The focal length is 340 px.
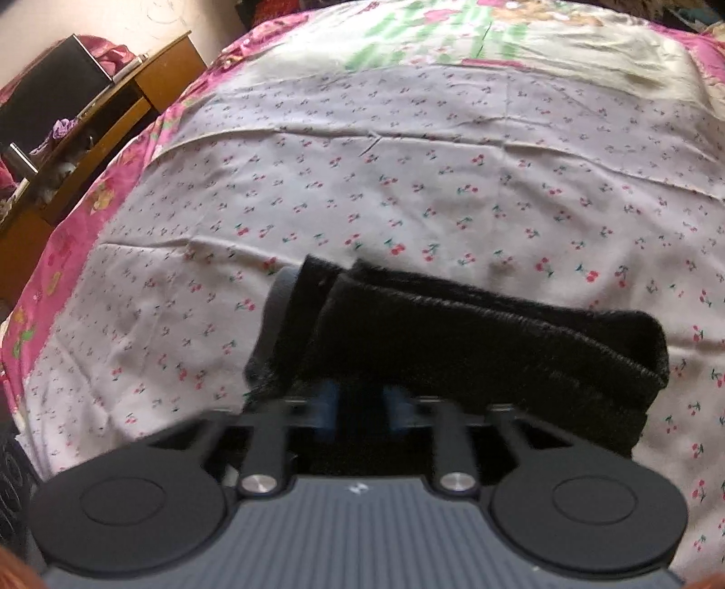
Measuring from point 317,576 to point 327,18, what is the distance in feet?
3.66

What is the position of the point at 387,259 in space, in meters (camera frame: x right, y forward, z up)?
(0.022, 0.264, 0.038)

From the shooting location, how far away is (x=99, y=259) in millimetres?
422

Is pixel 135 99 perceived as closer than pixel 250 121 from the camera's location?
No

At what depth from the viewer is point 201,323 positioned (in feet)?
0.93

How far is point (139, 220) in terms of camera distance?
1.382 ft

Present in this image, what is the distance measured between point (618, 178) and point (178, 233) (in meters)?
0.48

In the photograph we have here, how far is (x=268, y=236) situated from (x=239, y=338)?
103mm

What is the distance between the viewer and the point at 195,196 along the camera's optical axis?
38.8 cm

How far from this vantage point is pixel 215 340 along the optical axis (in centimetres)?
26.8

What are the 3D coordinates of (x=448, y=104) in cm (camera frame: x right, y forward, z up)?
(10.7, 34.0, 24.2)

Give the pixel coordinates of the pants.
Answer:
(476,326)

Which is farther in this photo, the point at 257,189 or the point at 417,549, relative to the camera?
the point at 257,189

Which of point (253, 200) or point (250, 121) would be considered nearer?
point (253, 200)

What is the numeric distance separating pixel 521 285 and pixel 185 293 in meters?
0.30

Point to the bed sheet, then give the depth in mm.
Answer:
(408,181), 302 mm

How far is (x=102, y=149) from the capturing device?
915 mm

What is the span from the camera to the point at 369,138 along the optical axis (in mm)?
348

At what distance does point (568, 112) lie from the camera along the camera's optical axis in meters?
0.29
